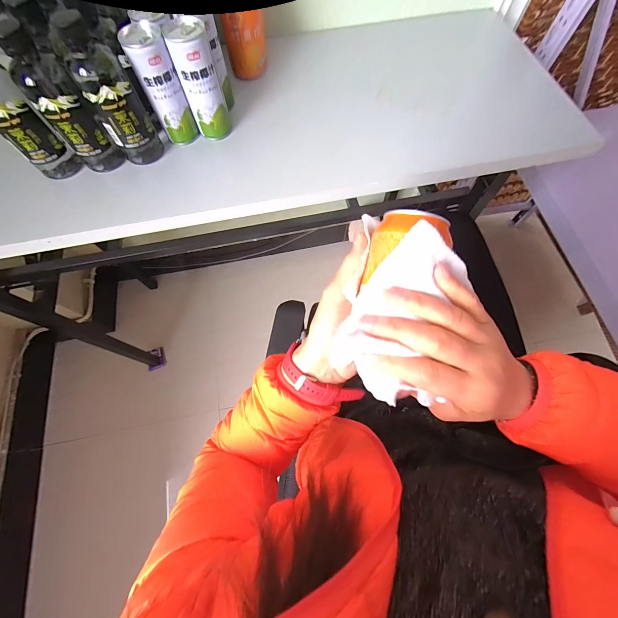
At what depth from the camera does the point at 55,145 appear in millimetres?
426

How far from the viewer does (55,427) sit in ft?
3.572

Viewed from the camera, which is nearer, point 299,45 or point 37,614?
point 299,45

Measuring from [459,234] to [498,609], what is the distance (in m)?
0.559

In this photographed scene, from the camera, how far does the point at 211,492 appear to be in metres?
0.271

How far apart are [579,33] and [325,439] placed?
3.586 ft

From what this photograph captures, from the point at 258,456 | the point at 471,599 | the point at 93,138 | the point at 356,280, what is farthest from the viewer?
the point at 93,138

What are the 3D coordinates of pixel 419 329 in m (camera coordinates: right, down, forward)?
(0.075, 0.014, 0.202)

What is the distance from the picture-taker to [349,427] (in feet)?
1.281

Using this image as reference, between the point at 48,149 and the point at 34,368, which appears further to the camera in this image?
the point at 34,368

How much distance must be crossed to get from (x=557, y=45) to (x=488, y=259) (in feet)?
1.730

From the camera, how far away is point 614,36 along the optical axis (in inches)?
28.87

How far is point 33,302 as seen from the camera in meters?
0.679

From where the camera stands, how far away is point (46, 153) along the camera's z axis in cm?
42.2

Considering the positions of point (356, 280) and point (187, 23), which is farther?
point (187, 23)

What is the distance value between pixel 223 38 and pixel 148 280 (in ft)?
3.238

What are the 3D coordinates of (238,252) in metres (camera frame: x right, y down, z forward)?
(-0.307, -0.245, 1.286)

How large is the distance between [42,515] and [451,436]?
1348mm

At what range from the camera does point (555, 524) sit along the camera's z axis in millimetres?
195

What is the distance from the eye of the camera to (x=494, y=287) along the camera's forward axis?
0.545m

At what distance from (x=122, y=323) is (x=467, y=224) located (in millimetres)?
1290

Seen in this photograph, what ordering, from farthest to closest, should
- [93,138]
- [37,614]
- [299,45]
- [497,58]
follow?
[37,614] → [299,45] → [497,58] → [93,138]

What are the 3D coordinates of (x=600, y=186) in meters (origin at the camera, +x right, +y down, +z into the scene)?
(0.884, -0.372, 0.900)
